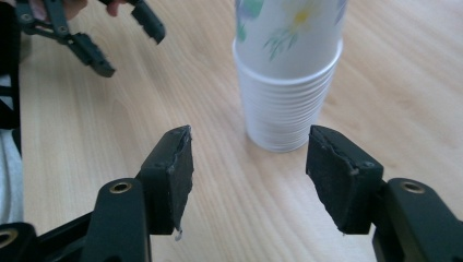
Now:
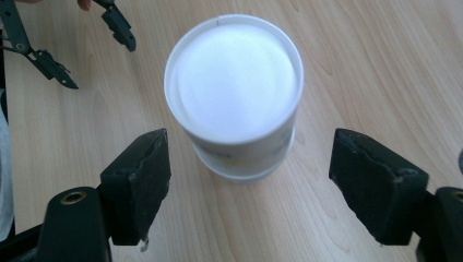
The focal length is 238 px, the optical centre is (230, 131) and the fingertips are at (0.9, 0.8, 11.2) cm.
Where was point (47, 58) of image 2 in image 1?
[86, 40]
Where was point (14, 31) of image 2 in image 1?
[58, 14]
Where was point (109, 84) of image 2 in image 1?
[127, 91]
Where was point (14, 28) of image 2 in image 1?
[58, 12]
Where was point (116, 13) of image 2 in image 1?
[144, 6]
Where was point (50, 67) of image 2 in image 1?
[89, 47]
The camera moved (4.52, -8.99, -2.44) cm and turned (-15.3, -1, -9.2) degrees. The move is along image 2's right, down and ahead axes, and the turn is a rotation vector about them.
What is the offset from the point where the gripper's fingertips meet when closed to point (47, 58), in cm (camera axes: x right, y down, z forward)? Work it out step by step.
Same point in image 1: (86, 40)
Lens distortion: small
Corrected for the turn = (86, 40) rotated by (15.3, 1, 9.2) degrees = (92, -69)
Shift in y = -69 - 58 = -127 px
Pixels from centre = -69 - 131 = -200 px
Depth = (focal length * move down - pixels from centre * move ahead) / shift = (238 * (-8.99) - (-200) * (-2.44)) / (-127) = (-2139.62 - 488) / (-127) = -2627.62 / (-127) = 20.7 cm
Right of the camera: about -16.1 cm
Down from the camera: about -6.4 cm
Offset = (right, down, depth) - fingertips = (-16.1, -6.4, 20.7) - (0.9, 0.8, 11.2) = (-17.0, -7.2, 9.5) cm
Between the fingers? no
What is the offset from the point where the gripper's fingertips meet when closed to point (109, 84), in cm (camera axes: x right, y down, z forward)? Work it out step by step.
Same point in image 1: (127, 91)
Lens distortion: small
Corrected for the turn = (127, 91) rotated by (15.3, 1, 9.2) degrees = (136, 4)
Shift in y = 4 - 84 = -80 px
Pixels from centre = 4 - 131 = -127 px
Depth = (focal length * move down - pixels from centre * move ahead) / shift = (238 * (-8.99) - (-127) * (-2.44)) / (-80) = (-2139.62 - 309.88) / (-80) = -2449.5 / (-80) = 30.6 cm
Right of the camera: about -15.7 cm
Down from the camera: about -6.1 cm
Offset = (right, down, depth) - fingertips = (-15.7, -6.1, 30.6) - (0.9, 0.8, 11.2) = (-16.6, -6.9, 19.4) cm
Between the fingers? no
